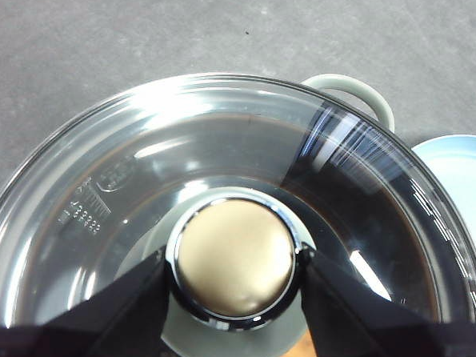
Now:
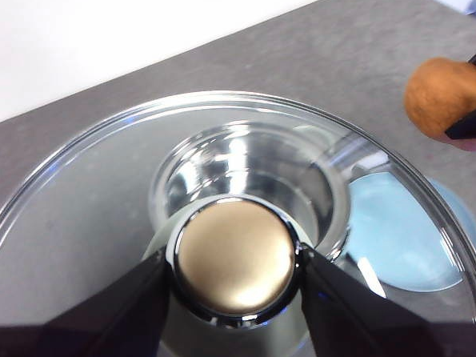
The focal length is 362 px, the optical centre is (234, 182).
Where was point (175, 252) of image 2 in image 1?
moved
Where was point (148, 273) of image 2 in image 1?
on the gripper
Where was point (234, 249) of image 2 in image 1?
moved
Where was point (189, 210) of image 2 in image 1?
moved
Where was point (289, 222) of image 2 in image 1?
moved
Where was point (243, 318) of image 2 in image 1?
moved
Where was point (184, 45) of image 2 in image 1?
out of view
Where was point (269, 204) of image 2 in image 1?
moved
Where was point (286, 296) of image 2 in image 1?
on the gripper
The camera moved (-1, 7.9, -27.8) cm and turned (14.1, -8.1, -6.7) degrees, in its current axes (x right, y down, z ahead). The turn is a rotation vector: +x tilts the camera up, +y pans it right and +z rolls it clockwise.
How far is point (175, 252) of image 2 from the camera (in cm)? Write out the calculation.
Same point in image 1: it moved, so can't triangulate
Depth by eye ~ 11.3 cm
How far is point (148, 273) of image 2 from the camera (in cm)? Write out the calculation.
Same point in image 1: it moves with the camera, so can't triangulate
Depth by eye ~ 10.6 cm
